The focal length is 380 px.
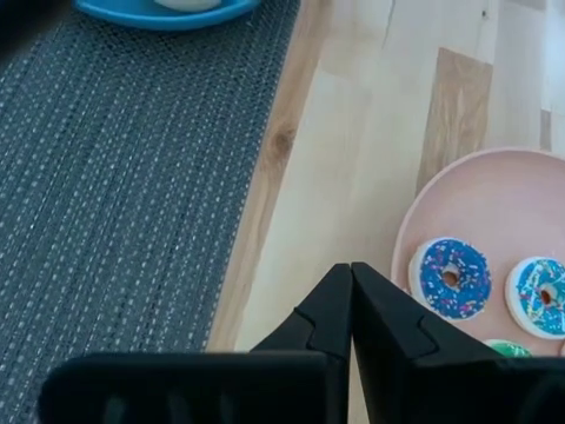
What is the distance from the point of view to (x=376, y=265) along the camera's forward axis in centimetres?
23.1

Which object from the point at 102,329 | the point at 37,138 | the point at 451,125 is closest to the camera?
the point at 102,329

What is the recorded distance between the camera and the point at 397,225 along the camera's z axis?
24.0 cm

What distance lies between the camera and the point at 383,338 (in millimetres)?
69

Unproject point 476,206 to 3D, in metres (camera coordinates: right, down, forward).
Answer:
(0.128, -0.004, 0.241)

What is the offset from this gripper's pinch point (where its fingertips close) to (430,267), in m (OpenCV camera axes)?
(0.065, 0.012, 0.105)

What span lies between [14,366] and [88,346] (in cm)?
3.4

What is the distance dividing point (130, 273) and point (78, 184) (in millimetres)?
62

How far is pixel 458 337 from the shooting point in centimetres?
6.1

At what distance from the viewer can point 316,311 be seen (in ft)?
0.242

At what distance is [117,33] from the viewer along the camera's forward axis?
26.3cm

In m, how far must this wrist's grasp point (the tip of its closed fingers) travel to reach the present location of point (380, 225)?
0.139

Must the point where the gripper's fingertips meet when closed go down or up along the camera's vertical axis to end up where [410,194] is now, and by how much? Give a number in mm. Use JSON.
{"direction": "up", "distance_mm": 32}

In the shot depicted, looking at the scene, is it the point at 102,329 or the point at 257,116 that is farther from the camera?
the point at 257,116

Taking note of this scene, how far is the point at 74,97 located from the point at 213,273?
5.51 inches

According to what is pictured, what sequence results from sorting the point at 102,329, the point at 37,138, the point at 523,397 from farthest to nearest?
the point at 37,138
the point at 102,329
the point at 523,397

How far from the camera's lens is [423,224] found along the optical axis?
0.755ft

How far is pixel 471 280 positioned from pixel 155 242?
0.183 m

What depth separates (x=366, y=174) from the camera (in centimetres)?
24.9

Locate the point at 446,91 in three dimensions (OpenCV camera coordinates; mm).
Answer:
(123, -90, 275)

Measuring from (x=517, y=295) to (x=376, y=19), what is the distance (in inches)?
8.73

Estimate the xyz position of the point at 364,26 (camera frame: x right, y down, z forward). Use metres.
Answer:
(0.062, -0.141, 0.285)

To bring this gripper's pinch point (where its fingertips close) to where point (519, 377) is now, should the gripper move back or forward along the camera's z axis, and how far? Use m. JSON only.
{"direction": "back", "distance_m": 0.075}

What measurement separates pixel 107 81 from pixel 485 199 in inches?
10.09

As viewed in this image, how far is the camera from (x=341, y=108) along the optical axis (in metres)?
0.262

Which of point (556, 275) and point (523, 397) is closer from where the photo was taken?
point (523, 397)
